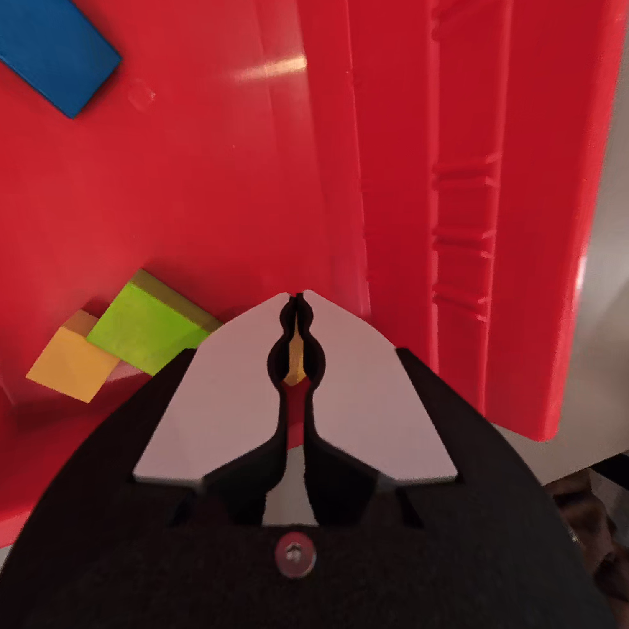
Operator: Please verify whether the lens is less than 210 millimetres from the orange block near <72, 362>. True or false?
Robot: True.
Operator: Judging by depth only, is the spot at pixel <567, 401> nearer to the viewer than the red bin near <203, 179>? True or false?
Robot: False.
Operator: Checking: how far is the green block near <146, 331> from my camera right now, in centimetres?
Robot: 12.9 centimetres.
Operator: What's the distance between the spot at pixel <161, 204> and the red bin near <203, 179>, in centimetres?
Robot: 2.1 centimetres.
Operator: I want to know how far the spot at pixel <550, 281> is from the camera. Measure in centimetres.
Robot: 10.1 centimetres.
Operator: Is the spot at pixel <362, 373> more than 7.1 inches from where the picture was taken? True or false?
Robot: False.
